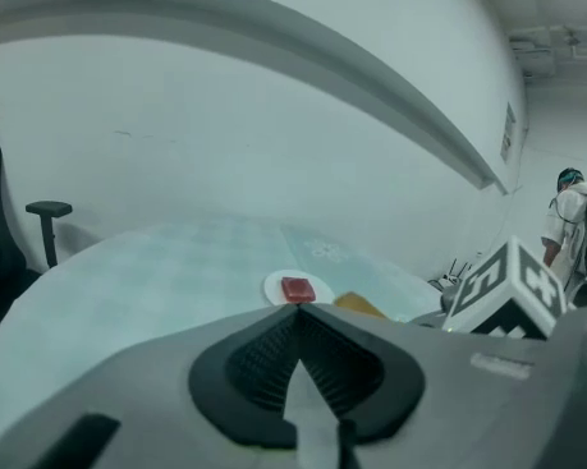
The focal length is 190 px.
The spot at (276, 142) and the spot at (239, 63): distance?
A. 33.0 cm
B. 49.2 cm
C. 73.2 cm
D. 108.9 cm
A

Tell me the distance from the viewpoint to the spot at (390, 258).
A. 71.5 cm
B. 126.6 cm
B

What's the distance from my viewpoint to the spot at (414, 201)?
A. 112.4 cm
B. 62.8 cm
A

Please tell me the depth of the spot at (377, 265) as seen from the camera.
A. 66.1 cm
B. 37.2 cm
C. 20.9 cm
A

How far away does the spot at (276, 142) sit from the point where this was shot?
A. 97.4 cm
B. 69.4 cm
B

So how far away from us is the spot at (166, 295) in this picture?
A. 30.0 cm
B. 6.8 cm
C. 14.2 cm
A

From the viewpoint of this shot, is the spot at (239, 63) under 100 cm away?
A. No
B. Yes
B

